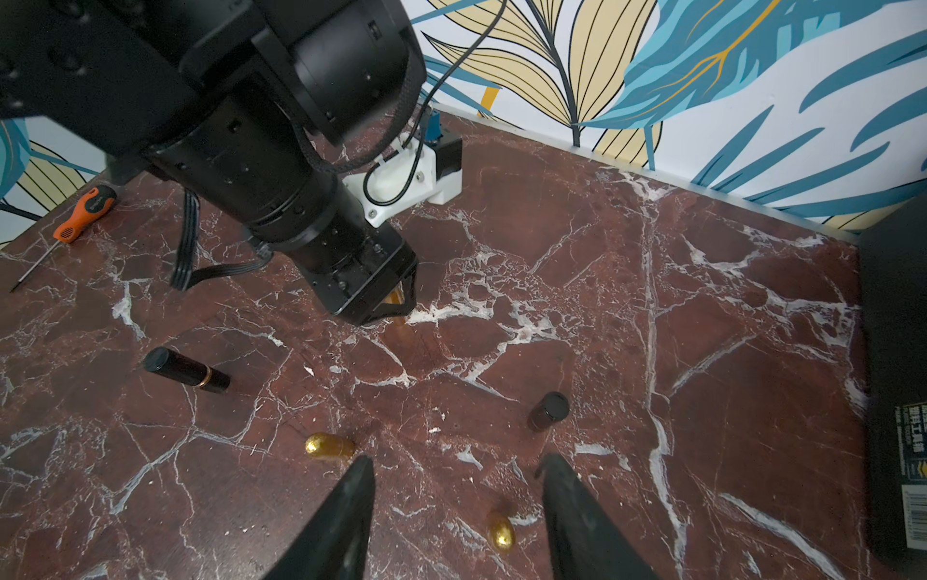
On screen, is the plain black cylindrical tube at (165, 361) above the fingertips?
yes
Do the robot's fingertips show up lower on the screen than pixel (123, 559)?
no
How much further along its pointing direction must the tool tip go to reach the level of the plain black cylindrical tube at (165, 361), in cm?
roughly 15.0 centimeters
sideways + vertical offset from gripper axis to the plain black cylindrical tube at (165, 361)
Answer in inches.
9.5 inches to the left / 3.3 inches down
